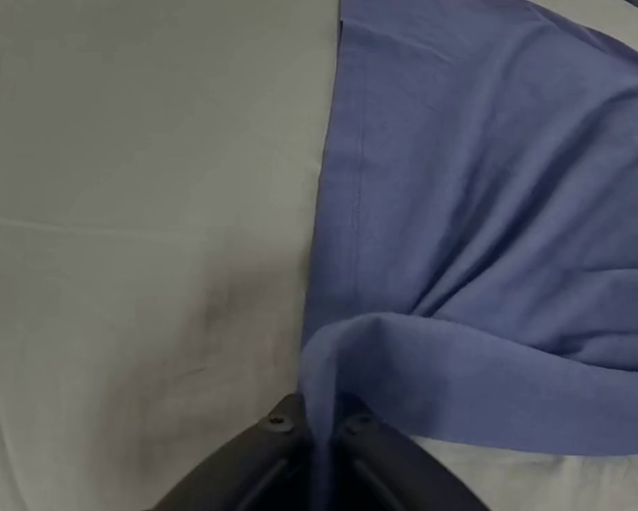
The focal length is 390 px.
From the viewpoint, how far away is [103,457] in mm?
122

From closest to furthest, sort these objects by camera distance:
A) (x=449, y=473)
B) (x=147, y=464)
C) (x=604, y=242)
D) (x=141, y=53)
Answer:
(x=449, y=473) → (x=147, y=464) → (x=604, y=242) → (x=141, y=53)

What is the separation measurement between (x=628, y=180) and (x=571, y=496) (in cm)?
19.7

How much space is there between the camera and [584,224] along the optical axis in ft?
0.619

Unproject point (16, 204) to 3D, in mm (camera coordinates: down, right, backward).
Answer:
(-24, -160, -165)

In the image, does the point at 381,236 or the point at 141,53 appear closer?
the point at 381,236

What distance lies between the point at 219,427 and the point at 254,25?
0.904 ft

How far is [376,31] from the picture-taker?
26.4 centimetres

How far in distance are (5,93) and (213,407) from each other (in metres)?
0.259

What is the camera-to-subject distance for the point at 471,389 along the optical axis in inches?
5.34

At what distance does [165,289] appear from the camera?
0.518ft

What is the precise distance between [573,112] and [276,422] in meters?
0.274

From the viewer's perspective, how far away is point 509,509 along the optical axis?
135 mm

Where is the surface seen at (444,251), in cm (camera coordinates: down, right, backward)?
(-0.2, 5.9, -17.7)

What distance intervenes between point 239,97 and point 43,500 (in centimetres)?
23.0

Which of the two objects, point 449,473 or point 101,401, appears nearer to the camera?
point 449,473

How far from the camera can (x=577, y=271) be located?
177 millimetres

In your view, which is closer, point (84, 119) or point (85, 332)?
point (85, 332)

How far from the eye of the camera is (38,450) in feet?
0.382

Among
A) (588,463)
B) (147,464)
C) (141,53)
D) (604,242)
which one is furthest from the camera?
(141,53)

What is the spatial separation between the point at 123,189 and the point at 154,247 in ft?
0.129

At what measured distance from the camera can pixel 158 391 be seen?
0.452 feet

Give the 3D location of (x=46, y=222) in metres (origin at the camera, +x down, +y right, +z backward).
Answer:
(-0.014, -0.135, -0.163)
